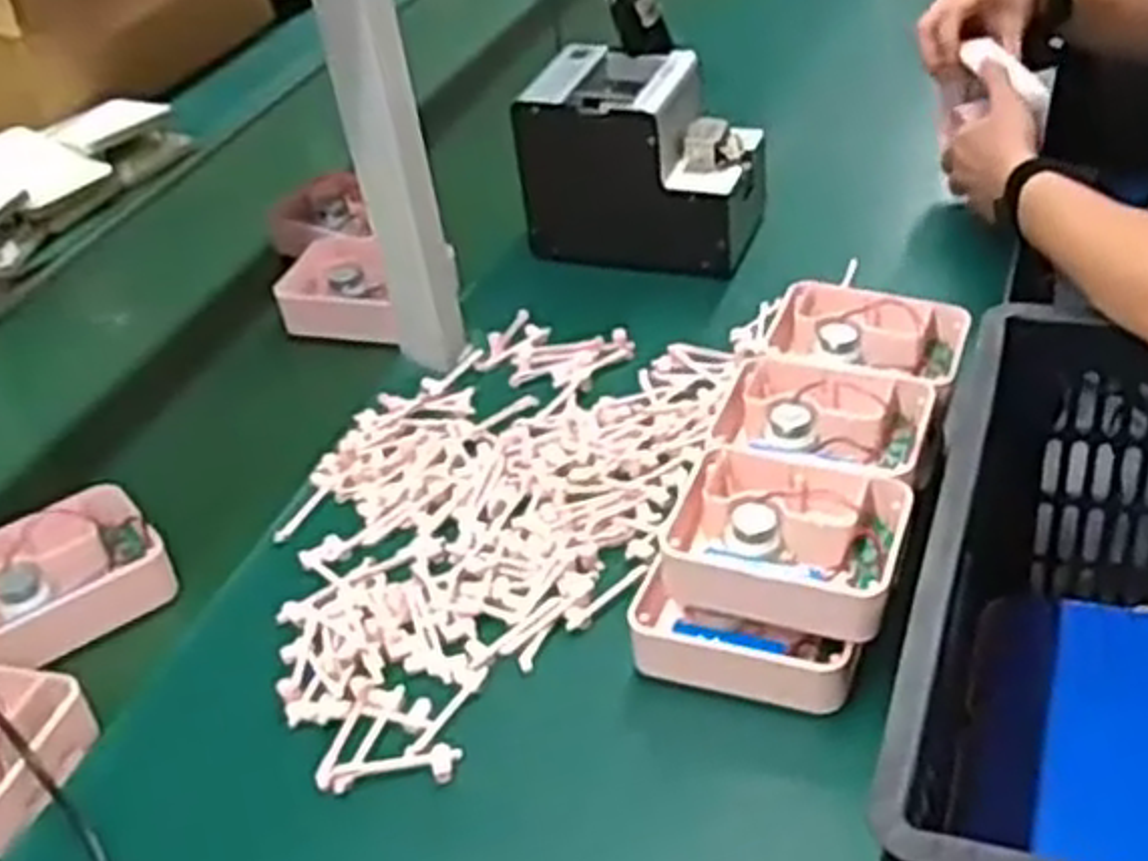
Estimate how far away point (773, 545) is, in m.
0.717
